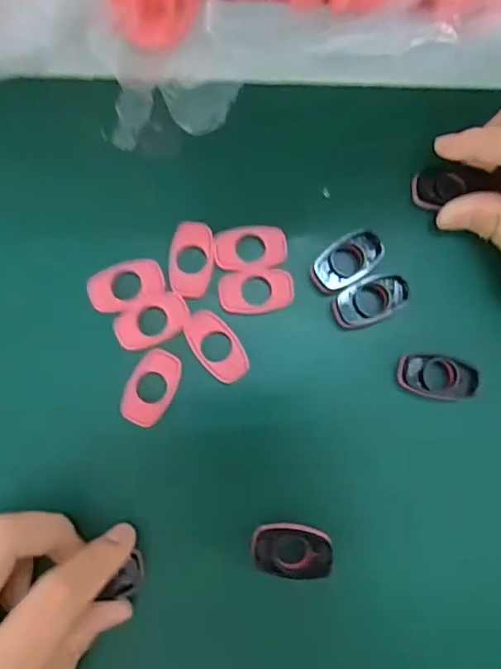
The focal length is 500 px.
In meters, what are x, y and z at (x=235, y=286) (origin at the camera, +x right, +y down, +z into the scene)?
(-0.007, -0.021, 0.216)

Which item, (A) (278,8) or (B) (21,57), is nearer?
(B) (21,57)

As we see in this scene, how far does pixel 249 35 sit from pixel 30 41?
88 millimetres

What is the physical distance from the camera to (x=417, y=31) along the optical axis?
220 mm

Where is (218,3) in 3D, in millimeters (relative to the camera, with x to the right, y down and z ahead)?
(-14, -148, 222)

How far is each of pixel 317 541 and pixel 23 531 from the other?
11.4cm

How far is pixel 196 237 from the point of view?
21.9 cm

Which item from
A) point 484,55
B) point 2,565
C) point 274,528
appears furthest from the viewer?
point 484,55

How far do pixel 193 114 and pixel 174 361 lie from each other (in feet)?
0.364

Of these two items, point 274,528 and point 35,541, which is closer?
point 35,541

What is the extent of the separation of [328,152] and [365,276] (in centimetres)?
7.2

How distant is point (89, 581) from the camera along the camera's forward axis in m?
0.174

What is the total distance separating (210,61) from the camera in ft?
0.698

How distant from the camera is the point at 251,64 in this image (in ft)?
0.698

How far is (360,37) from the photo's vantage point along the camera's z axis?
0.218 metres

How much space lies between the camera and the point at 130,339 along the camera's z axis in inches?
8.34

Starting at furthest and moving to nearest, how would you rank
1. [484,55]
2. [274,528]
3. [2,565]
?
[484,55] > [274,528] > [2,565]

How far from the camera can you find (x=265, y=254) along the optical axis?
218mm

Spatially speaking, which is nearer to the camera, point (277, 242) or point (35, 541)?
point (35, 541)

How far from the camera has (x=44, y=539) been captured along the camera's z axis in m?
0.184

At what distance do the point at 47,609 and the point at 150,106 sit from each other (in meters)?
0.205

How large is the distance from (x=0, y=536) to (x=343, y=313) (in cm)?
15.6

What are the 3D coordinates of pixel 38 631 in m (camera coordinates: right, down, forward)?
(-0.068, 0.096, 0.160)
